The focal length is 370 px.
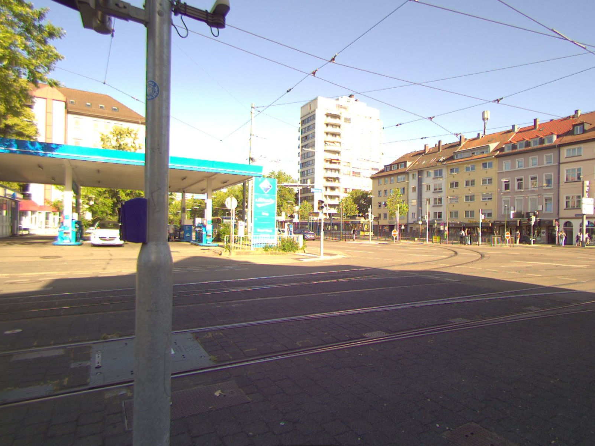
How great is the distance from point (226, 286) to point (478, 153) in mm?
67002

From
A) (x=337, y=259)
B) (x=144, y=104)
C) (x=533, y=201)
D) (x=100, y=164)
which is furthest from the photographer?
(x=533, y=201)

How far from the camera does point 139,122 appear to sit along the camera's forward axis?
1.70m

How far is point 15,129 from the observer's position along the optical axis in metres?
52.3

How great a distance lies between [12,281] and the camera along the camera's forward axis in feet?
30.5

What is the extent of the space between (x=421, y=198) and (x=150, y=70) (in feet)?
263

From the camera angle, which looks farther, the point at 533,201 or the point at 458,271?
the point at 533,201

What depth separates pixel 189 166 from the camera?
2228 cm

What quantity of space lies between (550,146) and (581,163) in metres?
5.22

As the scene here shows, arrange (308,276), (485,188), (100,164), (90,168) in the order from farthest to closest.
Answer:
(485,188) → (90,168) → (100,164) → (308,276)

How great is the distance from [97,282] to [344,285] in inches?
224

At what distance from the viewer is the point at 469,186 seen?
6650 cm

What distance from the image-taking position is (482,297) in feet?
23.5

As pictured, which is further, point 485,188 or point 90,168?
point 485,188

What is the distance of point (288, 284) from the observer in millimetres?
8460

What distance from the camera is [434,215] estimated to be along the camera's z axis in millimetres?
73448

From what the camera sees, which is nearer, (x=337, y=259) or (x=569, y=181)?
(x=337, y=259)

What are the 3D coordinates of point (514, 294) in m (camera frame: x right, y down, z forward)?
(4.60, 1.46, 7.56)

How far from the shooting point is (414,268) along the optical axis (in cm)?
1198

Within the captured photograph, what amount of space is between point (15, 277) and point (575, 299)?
1353cm

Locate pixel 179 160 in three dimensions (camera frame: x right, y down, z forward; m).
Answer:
(-6.96, -3.52, 22.00)

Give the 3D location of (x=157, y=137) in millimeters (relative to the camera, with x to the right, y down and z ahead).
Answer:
(-667, -391, 1784)

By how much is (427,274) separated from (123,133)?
5192cm
